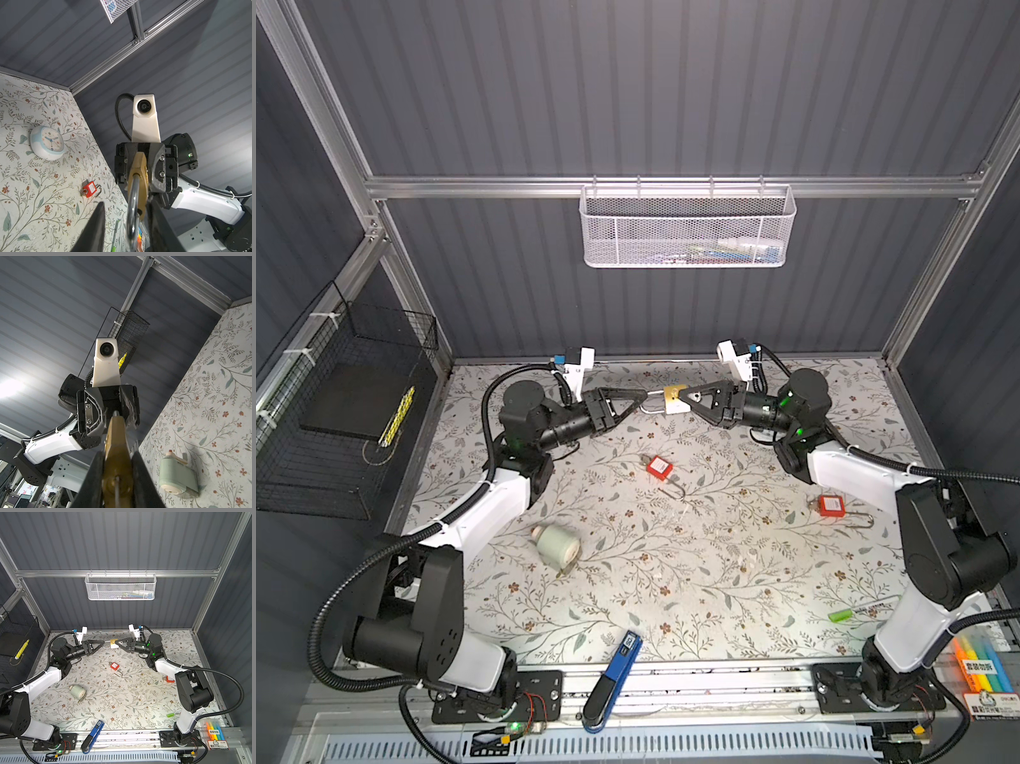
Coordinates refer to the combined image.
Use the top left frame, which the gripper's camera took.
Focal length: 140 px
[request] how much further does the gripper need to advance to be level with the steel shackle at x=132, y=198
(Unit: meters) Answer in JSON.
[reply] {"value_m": 0.008}
